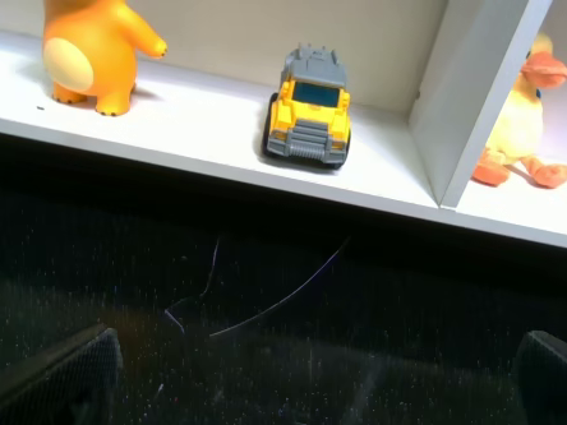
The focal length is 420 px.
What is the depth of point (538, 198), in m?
0.348
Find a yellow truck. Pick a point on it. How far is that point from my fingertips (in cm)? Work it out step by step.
Where the fingertips would meet: at (293, 383), depth ≈ 9.6 cm
Yellow truck: at (308, 129), depth ≈ 28.5 cm
Forward = object depth - fingertip depth = 28.5 - 9.6 = 18.9 cm
Right of the fingertips ≈ 1.1 cm
Down from the fingertips ≈ -10.6 cm
Distance = sqrt(forward^2 + right^2 + down^2) = sqrt(18.9^2 + 1.1^2 + (-10.6)^2) = 21.7 cm
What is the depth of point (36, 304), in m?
0.281
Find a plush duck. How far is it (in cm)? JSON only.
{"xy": [512, 142], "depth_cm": 35.3}
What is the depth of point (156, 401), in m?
0.241
